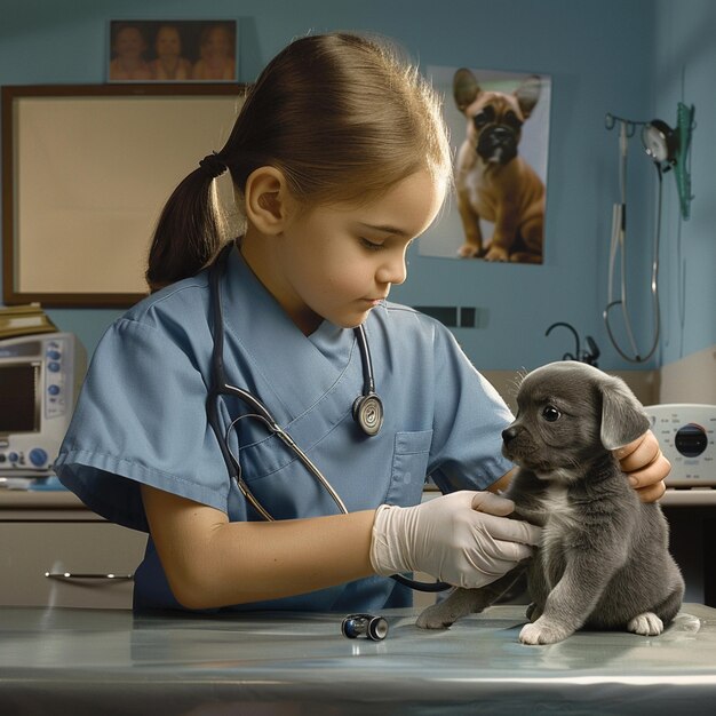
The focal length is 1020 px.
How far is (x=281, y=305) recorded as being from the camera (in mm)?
1126

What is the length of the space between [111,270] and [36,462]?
28.2 inches

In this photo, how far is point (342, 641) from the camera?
2.53 feet

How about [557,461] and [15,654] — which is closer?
[15,654]

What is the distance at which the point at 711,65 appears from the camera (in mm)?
2352

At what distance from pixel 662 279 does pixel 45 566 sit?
5.62ft

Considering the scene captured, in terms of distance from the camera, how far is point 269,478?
1.05 metres

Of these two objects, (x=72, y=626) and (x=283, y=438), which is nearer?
(x=72, y=626)

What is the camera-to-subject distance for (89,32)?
292 cm

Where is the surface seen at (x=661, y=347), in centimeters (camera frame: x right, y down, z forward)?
(81, -3, 272)

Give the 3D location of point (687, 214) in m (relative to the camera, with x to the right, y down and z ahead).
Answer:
(0.80, -0.35, 2.49)

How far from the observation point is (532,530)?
85 centimetres

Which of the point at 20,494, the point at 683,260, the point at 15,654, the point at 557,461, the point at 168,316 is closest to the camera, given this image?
the point at 15,654

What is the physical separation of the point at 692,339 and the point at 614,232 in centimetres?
47

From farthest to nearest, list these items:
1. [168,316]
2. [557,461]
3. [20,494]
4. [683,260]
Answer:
[683,260] > [20,494] > [168,316] > [557,461]

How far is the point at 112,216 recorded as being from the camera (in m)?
2.89

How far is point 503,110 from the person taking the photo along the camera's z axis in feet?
9.26

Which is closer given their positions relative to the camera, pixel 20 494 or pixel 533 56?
pixel 20 494

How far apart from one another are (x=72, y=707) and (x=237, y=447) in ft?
1.44

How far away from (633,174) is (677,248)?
0.32 meters

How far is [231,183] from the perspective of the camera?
1.21 m

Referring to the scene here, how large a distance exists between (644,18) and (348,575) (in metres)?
2.37

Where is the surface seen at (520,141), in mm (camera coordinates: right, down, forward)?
(449, -597, 2820)
